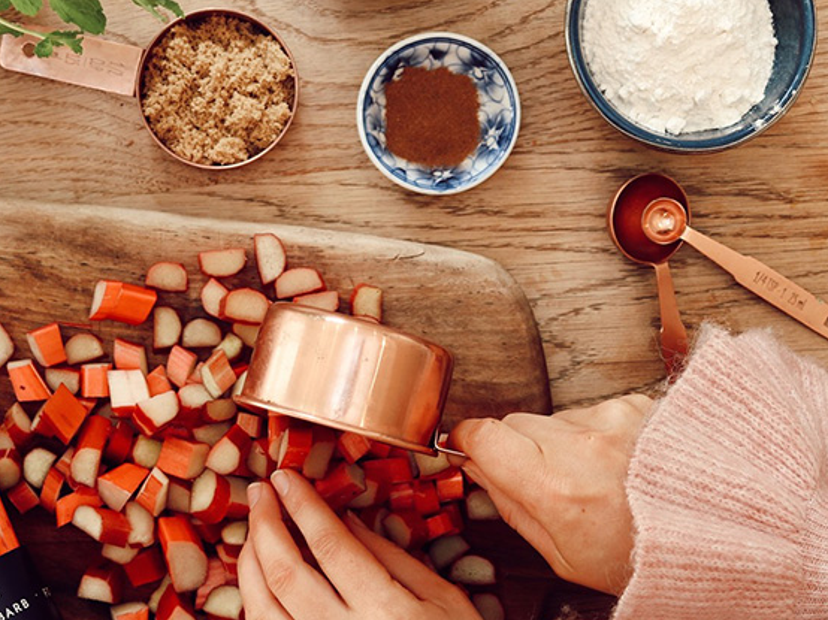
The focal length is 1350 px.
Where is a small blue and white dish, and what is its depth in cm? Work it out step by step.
Location: (487, 111)
Edge pixels: (356, 120), (520, 103)
Apparent size = √((520 − 356)² + (120 − 103)²) = 165 px
Real size ≈ 8.2 cm
Depth = focal length × real size / apparent size = 1350 × 8.2 / 165 = 67.1 cm
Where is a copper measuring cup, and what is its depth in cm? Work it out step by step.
Location: (129, 69)
Edge pixels: (0, 56), (298, 91)
Apparent size = √((298 − 0)² + (91 − 56)²) = 300 px
Real size ≈ 15.1 cm
Depth = focal length × real size / apparent size = 1350 × 15.1 / 300 = 68.0 cm
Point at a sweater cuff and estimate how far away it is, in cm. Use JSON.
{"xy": [727, 505], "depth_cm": 56.4}
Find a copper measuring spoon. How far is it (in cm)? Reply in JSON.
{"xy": [670, 226], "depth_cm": 67.0}
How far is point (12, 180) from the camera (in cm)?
69.0
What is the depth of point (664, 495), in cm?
56.5
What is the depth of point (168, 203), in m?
0.690
